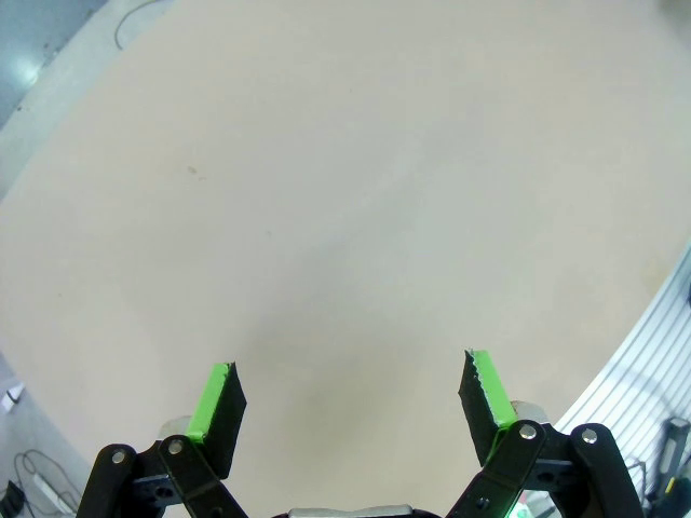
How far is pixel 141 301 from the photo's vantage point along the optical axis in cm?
33.1

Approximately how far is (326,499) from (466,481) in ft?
0.47

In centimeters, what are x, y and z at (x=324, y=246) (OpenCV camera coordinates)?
(-1.8, -1.6, 34.0)

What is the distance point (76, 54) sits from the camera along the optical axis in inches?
41.73

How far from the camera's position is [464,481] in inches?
13.60

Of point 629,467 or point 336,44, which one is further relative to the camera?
point 629,467

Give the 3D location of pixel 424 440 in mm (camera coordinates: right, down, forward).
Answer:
(76, 168, 343)

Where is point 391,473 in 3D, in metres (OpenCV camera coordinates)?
(0.045, 0.202, 0.341)

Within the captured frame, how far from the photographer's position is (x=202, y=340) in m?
0.33

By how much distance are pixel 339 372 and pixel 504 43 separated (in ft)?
1.24

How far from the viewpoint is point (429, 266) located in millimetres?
344

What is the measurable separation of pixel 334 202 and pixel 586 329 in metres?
0.29

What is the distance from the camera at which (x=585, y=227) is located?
0.35 meters

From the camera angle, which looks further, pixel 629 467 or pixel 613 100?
pixel 629 467

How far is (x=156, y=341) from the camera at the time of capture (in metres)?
0.33

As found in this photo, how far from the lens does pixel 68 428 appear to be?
32.5 centimetres

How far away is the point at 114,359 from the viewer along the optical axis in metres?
0.33

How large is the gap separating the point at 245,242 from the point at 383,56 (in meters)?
0.22

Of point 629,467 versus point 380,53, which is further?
point 629,467

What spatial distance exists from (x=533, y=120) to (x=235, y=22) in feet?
1.06

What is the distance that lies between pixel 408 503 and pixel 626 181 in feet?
1.39
